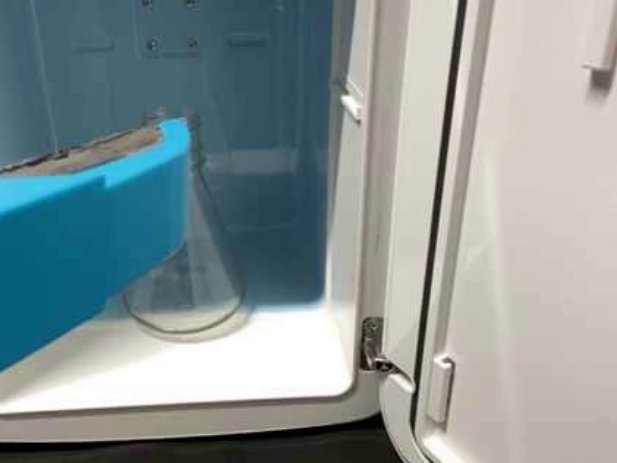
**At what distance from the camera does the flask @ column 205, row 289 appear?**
17.5 inches

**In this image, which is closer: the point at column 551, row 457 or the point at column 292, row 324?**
the point at column 551, row 457

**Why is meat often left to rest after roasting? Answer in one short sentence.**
Resting helps the meat hold on to its juices when it is cut.

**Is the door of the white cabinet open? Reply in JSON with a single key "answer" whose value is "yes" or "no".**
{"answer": "yes"}

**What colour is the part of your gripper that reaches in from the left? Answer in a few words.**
Bright blue

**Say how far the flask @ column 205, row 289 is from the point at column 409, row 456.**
7.0 inches

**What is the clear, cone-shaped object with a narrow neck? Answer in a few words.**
A conical flask

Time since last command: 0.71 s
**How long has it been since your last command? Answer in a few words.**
0.71 s

